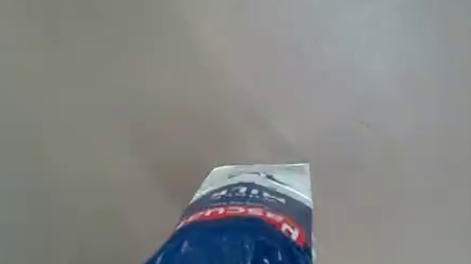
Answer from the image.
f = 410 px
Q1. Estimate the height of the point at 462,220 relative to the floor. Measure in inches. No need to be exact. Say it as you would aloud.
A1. zero inches

